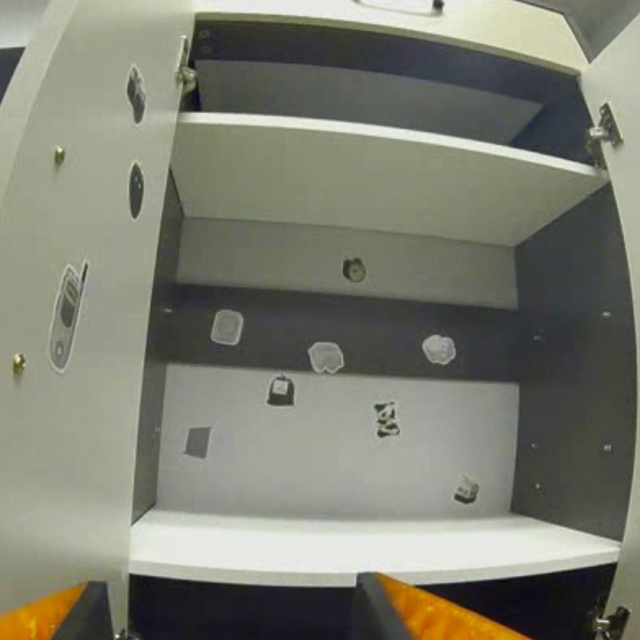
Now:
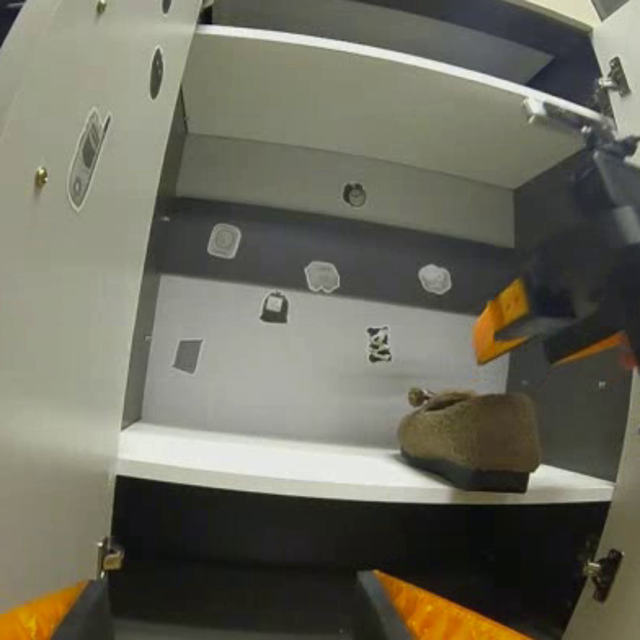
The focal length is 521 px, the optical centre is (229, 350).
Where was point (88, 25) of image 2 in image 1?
[49, 177]
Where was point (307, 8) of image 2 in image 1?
[291, 80]
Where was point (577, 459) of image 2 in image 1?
[585, 521]
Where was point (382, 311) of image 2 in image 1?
[388, 385]
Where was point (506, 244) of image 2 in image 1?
[510, 305]
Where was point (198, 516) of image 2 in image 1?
[217, 593]
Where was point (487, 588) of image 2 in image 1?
out of view
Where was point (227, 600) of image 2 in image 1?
out of view
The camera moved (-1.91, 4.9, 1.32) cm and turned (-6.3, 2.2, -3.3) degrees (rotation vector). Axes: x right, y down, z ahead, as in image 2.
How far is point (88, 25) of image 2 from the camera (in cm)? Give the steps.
Same point in image 1: (49, 177)
Lens distortion: too large to triangulate
Estimated depth ≈ 17.0 cm
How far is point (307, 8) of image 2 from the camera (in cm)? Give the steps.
Same point in image 1: (291, 80)
Lens distortion: too large to triangulate
Estimated depth ≈ 55.9 cm
